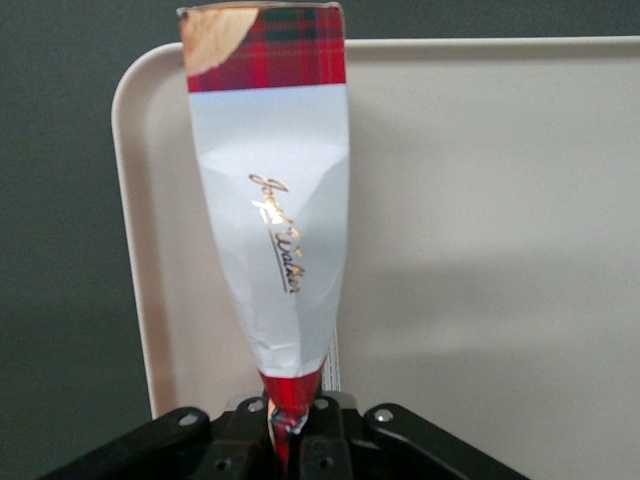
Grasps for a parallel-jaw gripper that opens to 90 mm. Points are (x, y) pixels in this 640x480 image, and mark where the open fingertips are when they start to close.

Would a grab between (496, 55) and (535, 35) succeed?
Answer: No

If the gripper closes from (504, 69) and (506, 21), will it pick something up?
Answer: Yes

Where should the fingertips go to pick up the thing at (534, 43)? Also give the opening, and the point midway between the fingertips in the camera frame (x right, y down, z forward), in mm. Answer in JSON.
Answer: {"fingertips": [[510, 76], [516, 12]], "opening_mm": 28, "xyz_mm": [91, -95, 184]}

